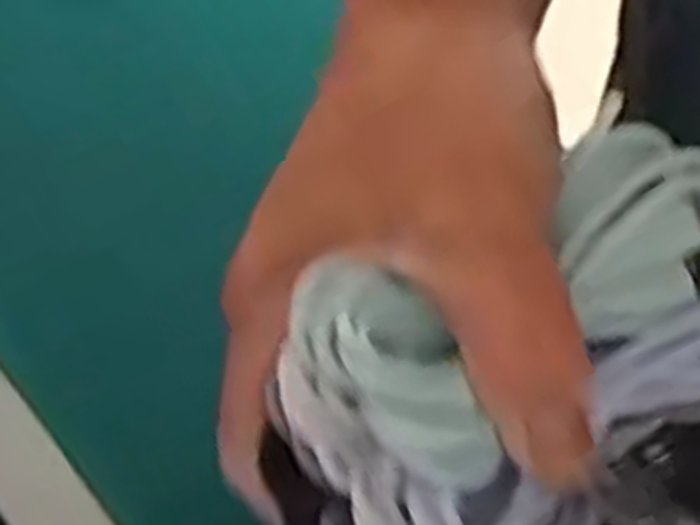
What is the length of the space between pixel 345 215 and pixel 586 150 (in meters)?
0.064

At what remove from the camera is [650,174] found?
30.3 centimetres

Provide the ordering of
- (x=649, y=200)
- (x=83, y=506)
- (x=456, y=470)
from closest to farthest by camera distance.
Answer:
(x=456, y=470), (x=649, y=200), (x=83, y=506)

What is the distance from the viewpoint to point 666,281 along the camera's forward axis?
0.995 ft

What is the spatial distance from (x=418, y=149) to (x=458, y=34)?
0.031 meters

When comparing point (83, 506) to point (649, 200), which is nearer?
point (649, 200)

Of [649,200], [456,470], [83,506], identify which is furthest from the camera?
[83,506]

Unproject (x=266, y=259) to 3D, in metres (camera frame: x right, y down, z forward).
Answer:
(-0.020, -0.001, 0.304)

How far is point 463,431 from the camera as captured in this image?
27.3cm

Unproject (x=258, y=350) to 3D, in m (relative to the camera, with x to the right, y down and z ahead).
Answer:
(-0.022, 0.021, 0.305)

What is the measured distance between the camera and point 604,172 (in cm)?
30.7

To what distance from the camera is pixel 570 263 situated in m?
0.300

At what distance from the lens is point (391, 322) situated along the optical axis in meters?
0.293

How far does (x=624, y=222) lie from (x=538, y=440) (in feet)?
0.192

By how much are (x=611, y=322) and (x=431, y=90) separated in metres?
0.070

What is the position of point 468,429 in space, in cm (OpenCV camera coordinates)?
(2.5, 3.6, 27.4)

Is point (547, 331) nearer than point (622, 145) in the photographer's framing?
Yes

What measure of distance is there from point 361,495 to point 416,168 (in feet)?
0.251

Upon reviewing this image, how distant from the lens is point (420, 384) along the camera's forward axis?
0.908 feet

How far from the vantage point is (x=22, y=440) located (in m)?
0.620

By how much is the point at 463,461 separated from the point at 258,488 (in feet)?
0.206

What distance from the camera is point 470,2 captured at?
1.018 ft
